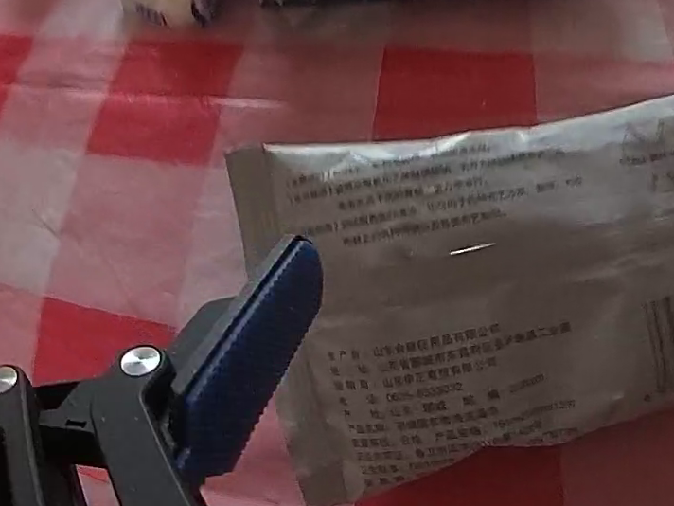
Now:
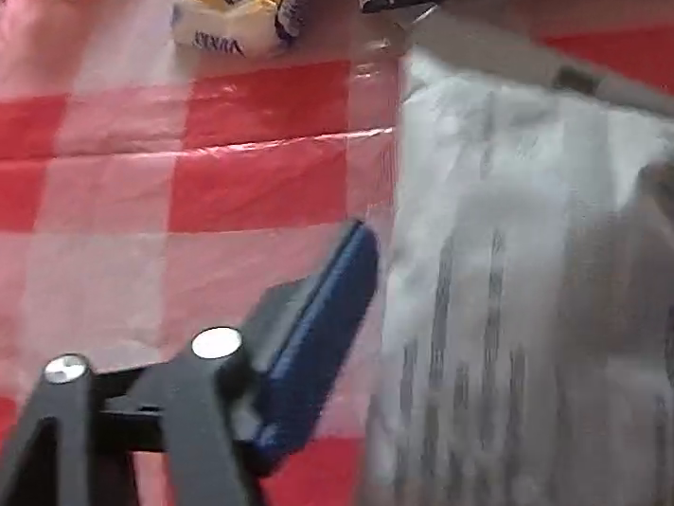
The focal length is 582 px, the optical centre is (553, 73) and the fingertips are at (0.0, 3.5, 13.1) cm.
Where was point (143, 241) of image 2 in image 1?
[66, 155]
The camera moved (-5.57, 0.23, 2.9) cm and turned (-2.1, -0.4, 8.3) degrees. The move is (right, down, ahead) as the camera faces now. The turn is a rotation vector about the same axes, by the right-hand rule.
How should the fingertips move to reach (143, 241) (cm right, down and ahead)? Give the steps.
In image 1: (66, 155)
Lens distortion: too large to triangulate
Estimated depth ≈ 13.0 cm
Right of the camera ≈ -11.7 cm
Down from the camera ≈ 4.8 cm
From the fingertips = (right, down, depth) − fingertips = (-11.7, 4.8, 13.0) − (0.0, 3.5, 13.1) = (-11.7, 1.3, -0.1) cm
Between the fingers? no
